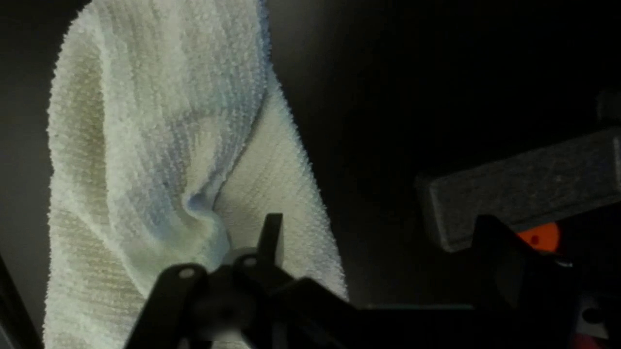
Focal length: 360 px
Locate the cloth and estimate the distance from the camera (mm).
(169, 146), 178 mm

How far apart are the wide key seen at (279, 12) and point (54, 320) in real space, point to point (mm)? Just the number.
no wide key visible

Point (333, 289): more than 140 mm from the lens or not?
yes

